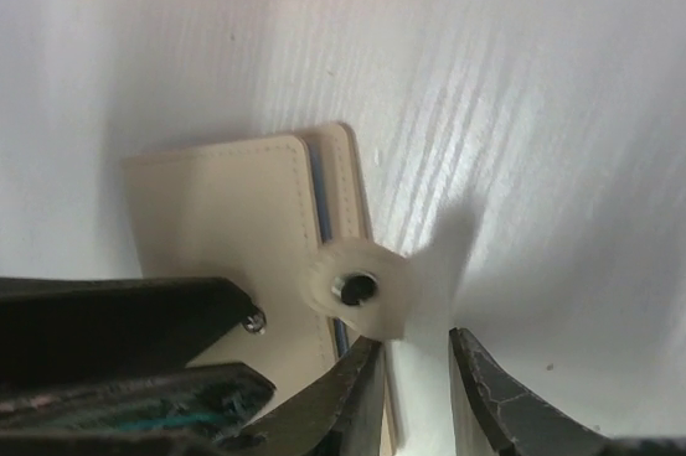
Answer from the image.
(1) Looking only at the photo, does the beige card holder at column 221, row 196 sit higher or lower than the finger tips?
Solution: higher
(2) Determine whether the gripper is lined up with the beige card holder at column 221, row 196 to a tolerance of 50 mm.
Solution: no
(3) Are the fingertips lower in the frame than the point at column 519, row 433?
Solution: no
